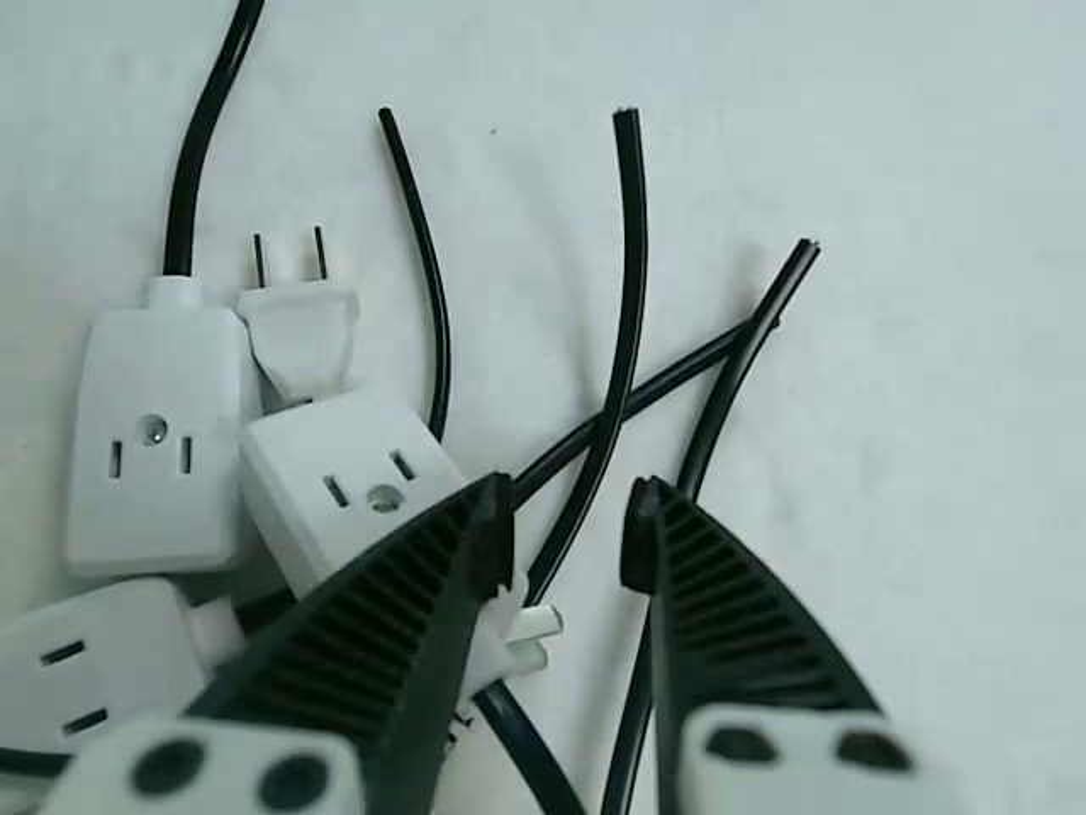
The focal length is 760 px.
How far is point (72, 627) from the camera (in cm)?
12.9
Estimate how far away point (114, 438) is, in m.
0.136
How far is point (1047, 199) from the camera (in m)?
0.190
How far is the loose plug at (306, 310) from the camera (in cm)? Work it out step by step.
Real size ≈ 2.2 cm
Edges: (250, 332), (355, 292)
Size in pixels = √((355 − 250)² + (332 − 292)²) = 112 px
Depth = focal length × real size / size in pixels = 760 × 2.2 / 112 = 14.9 cm
